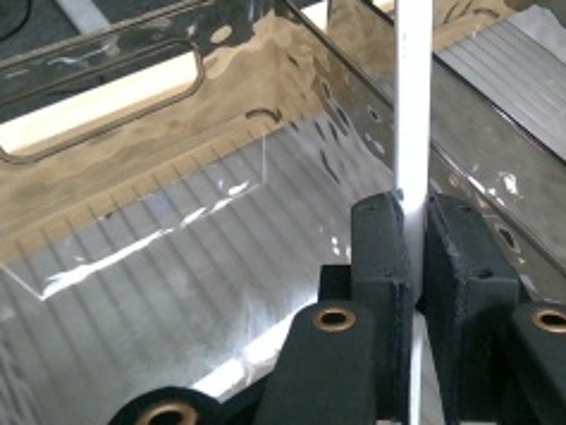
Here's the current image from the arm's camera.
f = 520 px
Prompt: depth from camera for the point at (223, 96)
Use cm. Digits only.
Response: 25

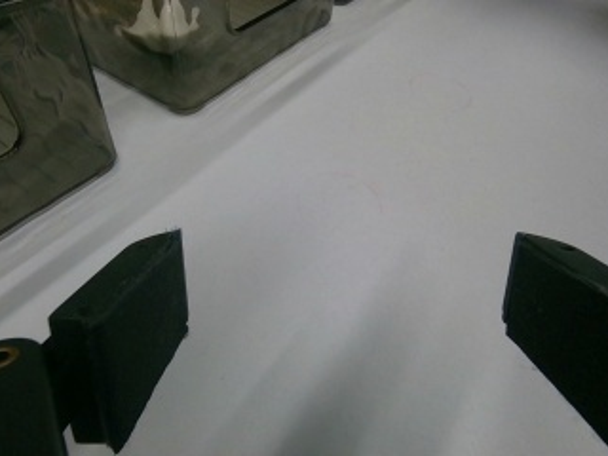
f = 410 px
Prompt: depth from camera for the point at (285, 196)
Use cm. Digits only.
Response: 19

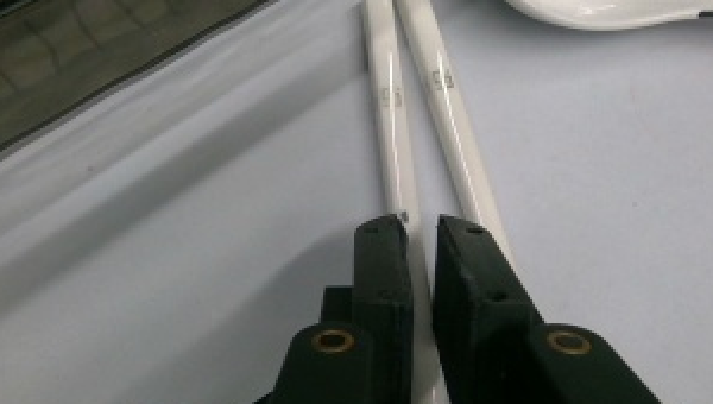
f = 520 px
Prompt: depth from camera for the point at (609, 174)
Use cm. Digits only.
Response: 13

